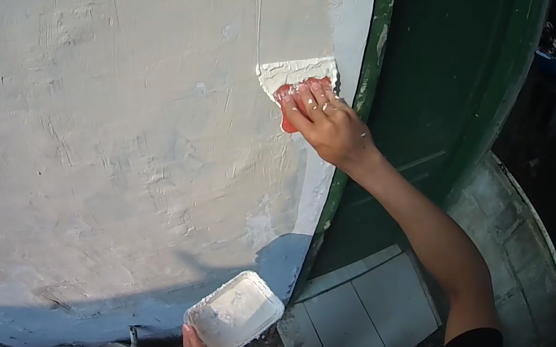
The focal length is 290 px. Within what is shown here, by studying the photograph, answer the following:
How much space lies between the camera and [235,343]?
0.470m

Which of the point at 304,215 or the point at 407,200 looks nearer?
the point at 407,200

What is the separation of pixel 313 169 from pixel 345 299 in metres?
1.266

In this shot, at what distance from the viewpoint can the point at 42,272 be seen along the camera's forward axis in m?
0.480

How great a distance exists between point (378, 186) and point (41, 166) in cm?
47.7

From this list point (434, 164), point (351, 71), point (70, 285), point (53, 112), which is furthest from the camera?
point (434, 164)

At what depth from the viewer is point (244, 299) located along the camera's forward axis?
53.9cm

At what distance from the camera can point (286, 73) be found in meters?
0.382

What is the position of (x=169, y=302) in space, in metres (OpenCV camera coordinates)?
(-0.343, 0.432, 0.818)

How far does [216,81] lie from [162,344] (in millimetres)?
1341

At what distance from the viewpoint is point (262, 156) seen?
49.7cm

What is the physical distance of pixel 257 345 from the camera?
137.0 cm

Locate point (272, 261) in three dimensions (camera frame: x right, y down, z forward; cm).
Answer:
(-1.3, 27.3, 86.2)

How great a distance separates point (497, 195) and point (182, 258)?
4.425 feet

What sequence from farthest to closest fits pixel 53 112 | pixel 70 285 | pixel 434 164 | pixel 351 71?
1. pixel 434 164
2. pixel 70 285
3. pixel 351 71
4. pixel 53 112

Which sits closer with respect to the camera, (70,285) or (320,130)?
(320,130)

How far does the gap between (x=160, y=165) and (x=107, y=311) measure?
678 millimetres

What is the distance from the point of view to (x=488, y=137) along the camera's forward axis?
1.096 metres

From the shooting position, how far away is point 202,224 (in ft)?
1.864

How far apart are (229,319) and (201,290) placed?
1.157 feet

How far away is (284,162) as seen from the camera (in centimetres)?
53.0

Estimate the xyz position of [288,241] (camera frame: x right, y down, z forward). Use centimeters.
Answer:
(3.1, 19.3, 79.8)
